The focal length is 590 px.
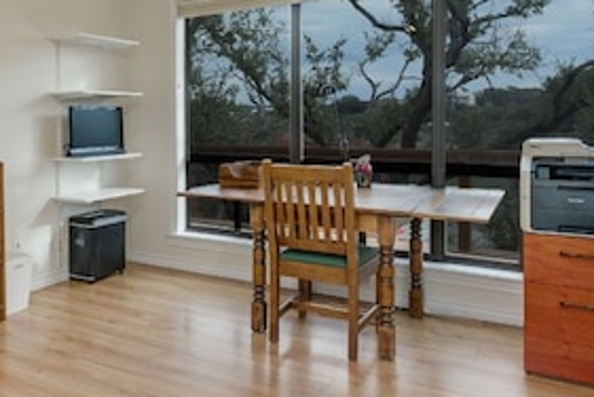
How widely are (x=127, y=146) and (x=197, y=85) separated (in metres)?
0.77

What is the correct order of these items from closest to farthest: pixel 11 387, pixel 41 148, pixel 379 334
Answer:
pixel 11 387 → pixel 379 334 → pixel 41 148

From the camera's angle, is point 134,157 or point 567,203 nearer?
point 567,203

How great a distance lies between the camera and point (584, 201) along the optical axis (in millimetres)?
2949

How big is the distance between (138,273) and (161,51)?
1.74 meters

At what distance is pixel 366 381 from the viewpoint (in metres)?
2.93

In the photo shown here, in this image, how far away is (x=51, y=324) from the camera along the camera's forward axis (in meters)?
3.40

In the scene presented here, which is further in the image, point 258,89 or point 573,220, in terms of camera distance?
point 258,89

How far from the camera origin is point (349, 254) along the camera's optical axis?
3072 mm

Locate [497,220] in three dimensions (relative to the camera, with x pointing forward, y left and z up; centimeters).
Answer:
(392, -118, -10)

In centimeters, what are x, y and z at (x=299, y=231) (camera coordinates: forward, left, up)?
(317, 1, -15)

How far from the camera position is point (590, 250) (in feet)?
9.60

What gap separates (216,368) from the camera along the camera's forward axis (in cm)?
296

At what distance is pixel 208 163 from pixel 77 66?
1284 mm

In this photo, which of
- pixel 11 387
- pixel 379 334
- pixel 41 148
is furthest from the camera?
pixel 41 148

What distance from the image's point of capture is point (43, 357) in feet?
9.66

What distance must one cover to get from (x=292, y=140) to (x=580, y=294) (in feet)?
6.82

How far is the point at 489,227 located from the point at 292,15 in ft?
6.26

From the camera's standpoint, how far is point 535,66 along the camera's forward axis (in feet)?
12.0

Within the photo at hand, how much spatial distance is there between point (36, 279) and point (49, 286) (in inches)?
4.3

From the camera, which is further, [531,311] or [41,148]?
[41,148]

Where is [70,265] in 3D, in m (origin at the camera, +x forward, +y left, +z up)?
(4.25, 1.67, -0.48)

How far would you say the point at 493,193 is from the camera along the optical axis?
368cm
